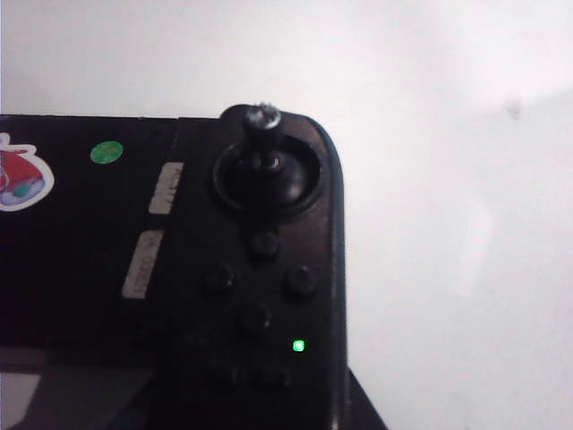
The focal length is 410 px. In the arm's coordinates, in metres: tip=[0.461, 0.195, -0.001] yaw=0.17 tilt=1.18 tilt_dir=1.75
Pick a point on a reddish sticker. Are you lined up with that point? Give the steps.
Reddish sticker: pixel (27, 178)
Going straight down, the gripper lands at: (253, 372)
Gap right in the image ≈ -0.074 m
Gap up in the image ≈ 0.054 m
Image right, in the arm's axes = (cos(yaw), sin(yaw)) = (cos(0.17), sin(0.17)) = (0.986, 0.169)
Image up, in the arm's axes = (-sin(yaw), cos(yaw)) = (-0.169, 0.986)
Move = gap right * image right + gap up * image up = -0.074 * (0.986, 0.169) + 0.054 * (-0.169, 0.986) = (-0.082, 0.041) m
Goal = tip + move = (0.461, 0.195) + (-0.082, 0.041) = (0.379, 0.236) m
Distance to move = sqrt((-0.082)^2 + 0.041^2) = 0.092 m
Lined up (within 0.02 m)? 0.092 >= 0.02, so no
